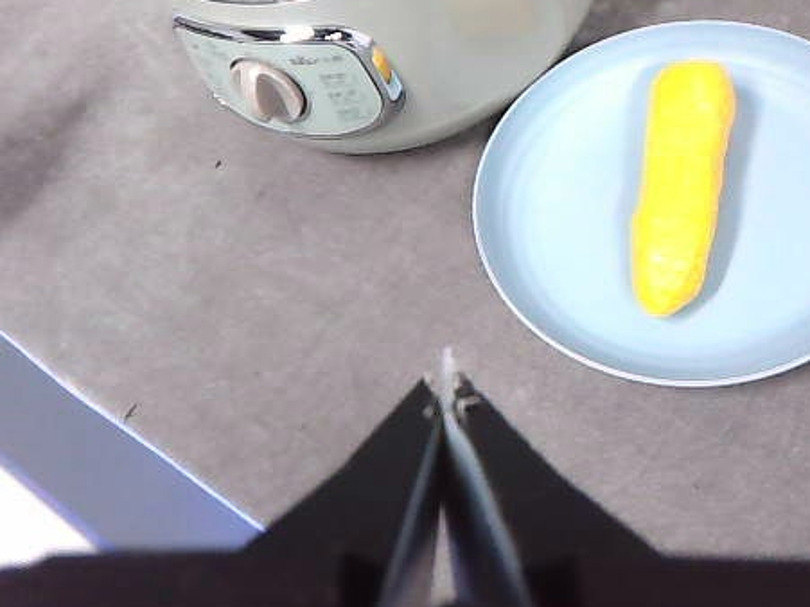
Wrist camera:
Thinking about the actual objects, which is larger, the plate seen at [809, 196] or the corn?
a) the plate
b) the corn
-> a)
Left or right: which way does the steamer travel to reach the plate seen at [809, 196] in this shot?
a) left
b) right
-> b)
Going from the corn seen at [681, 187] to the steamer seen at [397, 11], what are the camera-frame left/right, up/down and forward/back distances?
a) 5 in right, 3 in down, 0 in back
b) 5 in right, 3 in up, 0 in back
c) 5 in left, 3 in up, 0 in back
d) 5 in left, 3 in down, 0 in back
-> c)
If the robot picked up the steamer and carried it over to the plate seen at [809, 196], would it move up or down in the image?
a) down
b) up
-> a)
